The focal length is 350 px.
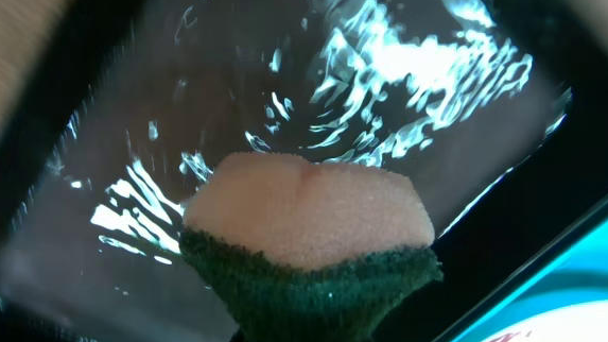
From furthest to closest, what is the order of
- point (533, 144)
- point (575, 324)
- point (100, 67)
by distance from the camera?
point (575, 324) > point (533, 144) > point (100, 67)

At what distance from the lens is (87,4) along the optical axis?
13.0 cm

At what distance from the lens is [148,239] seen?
0.171 metres

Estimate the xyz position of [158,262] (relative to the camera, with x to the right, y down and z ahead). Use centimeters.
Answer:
(-7.5, 4.7, 17.6)

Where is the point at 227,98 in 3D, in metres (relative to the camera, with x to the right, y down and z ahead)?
(-0.033, -0.031, 0.147)

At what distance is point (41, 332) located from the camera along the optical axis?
0.597 ft

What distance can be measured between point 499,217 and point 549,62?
0.236ft

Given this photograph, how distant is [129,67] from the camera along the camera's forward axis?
13.9cm

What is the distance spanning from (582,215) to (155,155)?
0.179 metres

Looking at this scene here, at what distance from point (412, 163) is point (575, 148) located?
6.9 centimetres

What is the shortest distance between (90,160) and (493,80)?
182 millimetres

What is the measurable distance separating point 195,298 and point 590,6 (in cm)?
23.1

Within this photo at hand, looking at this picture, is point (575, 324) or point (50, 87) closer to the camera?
point (50, 87)

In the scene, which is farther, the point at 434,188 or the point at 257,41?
the point at 434,188

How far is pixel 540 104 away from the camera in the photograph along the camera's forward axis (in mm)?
156

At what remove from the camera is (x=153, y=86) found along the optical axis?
143 millimetres

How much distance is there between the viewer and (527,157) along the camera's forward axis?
0.544ft

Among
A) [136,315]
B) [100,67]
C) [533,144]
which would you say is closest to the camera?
[100,67]

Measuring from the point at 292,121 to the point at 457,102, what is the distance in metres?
0.074

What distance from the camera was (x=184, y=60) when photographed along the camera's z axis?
140 millimetres

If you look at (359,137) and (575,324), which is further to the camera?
(575,324)

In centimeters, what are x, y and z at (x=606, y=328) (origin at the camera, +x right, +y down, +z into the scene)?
(18.6, 9.7, 21.2)

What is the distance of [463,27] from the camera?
14.2 centimetres
